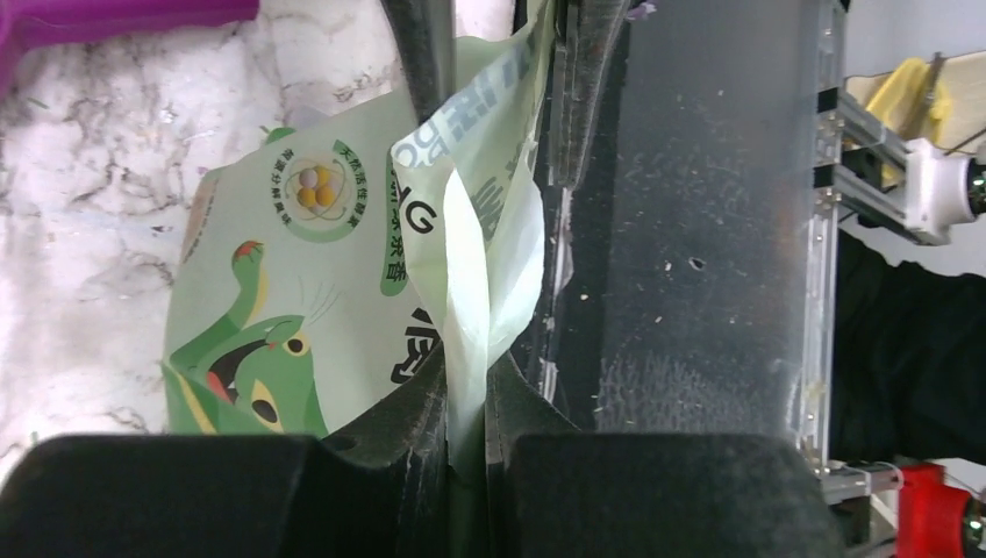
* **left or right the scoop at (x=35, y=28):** Left.
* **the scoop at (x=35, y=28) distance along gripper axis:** 142mm.
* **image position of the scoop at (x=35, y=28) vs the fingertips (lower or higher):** Higher.
